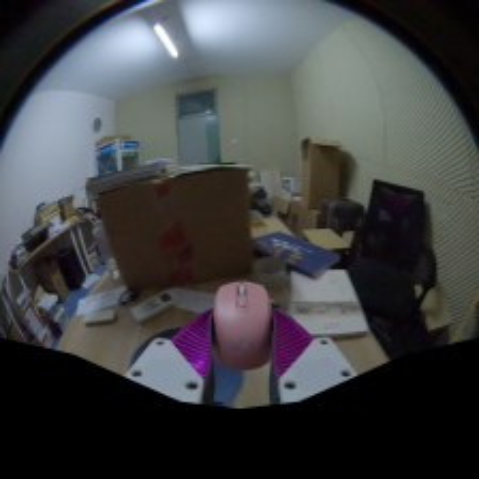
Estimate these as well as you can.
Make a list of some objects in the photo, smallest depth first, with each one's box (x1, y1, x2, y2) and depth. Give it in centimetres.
1. small white plastic device: [83, 310, 115, 325]; 38.0 cm
2. white remote control: [130, 291, 177, 323]; 43.7 cm
3. white paper sheet: [77, 287, 126, 314]; 45.0 cm
4. large cardboard box: [98, 167, 252, 291]; 46.5 cm
5. white paper sheet: [171, 289, 216, 312]; 46.8 cm
6. dark blue book: [252, 233, 340, 278]; 56.0 cm
7. large cardboard box: [302, 139, 342, 210]; 176.2 cm
8. white box: [282, 175, 302, 192]; 310.4 cm

